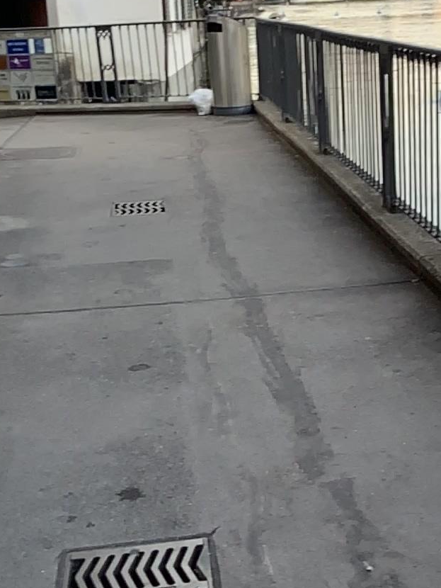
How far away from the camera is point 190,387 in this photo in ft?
14.0

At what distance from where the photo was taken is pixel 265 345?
4.70 meters

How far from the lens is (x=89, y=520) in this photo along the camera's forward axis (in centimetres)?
331

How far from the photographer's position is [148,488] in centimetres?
349

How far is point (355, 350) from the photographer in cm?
459

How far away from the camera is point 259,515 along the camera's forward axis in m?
3.26

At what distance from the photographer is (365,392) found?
413 centimetres

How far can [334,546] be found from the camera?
120 inches
